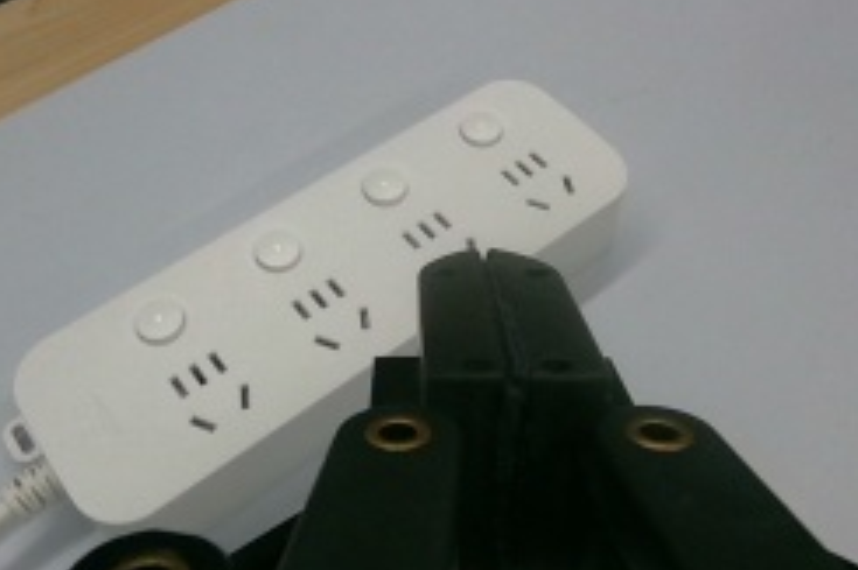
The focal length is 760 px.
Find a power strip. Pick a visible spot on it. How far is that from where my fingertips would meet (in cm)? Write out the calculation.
Where the fingertips would meet: pixel (461, 317), depth ≈ 10.8 cm
Power strip: pixel (197, 386), depth ≈ 21.7 cm
Ahead = object depth − fingertip depth = 21.7 − 10.8 = 10.9 cm
Right of the fingertips ≈ -7.0 cm
Down from the fingertips ≈ 1.5 cm
Straight-line distance = √(ahead² + right² + down²) = √(10.9² + (-7.0)² + 1.5²) = 13.0 cm
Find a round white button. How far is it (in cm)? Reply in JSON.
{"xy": [162, 316], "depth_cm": 22.6}
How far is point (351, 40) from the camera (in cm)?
33.4
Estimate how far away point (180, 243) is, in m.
0.281
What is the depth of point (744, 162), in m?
0.300
